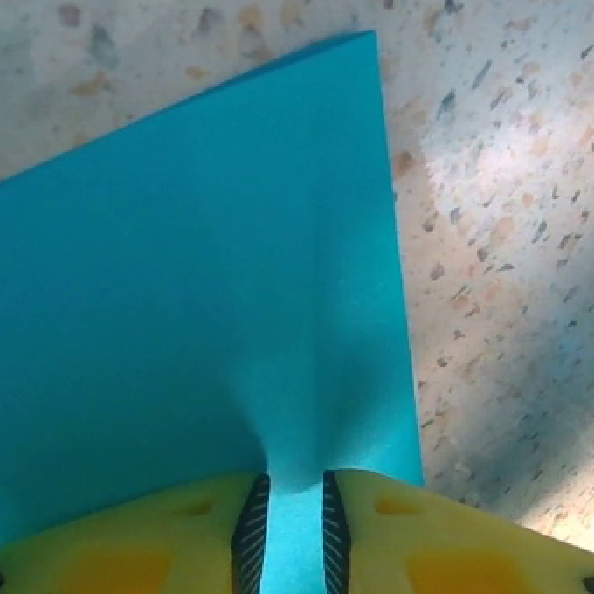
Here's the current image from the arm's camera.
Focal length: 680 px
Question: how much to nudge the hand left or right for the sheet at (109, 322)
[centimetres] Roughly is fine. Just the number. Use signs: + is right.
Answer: -2

